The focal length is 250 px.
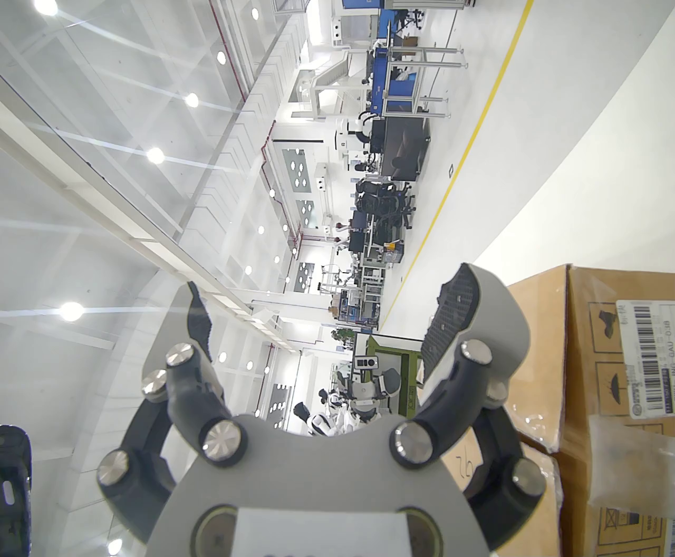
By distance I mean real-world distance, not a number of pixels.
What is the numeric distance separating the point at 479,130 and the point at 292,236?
18.378 feet

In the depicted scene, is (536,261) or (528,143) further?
(528,143)

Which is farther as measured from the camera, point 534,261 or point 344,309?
point 344,309

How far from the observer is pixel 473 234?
6.989 feet

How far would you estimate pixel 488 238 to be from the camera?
1.88m

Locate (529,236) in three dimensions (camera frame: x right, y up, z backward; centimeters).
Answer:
(35.6, 5.5, -42.3)

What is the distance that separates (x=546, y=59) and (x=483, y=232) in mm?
1141

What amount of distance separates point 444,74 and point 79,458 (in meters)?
7.31

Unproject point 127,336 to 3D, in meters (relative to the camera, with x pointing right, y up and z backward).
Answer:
(-3.110, -1.070, -3.805)

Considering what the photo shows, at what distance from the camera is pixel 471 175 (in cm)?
224.6

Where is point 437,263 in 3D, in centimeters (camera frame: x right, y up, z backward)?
(132.4, 4.9, -299.7)

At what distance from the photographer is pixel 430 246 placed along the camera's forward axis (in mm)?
3350

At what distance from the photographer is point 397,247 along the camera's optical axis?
4981mm

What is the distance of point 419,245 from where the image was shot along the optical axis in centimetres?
390.1

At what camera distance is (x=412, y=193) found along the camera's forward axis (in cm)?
474.3

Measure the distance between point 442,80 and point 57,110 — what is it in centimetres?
456.8

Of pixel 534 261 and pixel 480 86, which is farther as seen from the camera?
pixel 480 86

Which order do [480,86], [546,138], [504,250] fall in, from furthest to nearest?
[480,86], [546,138], [504,250]

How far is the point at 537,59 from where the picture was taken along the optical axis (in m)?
1.35

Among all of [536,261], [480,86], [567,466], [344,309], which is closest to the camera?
[567,466]

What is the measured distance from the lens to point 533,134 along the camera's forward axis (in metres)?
1.40

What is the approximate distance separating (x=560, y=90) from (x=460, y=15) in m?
2.39

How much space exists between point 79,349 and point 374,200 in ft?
16.69
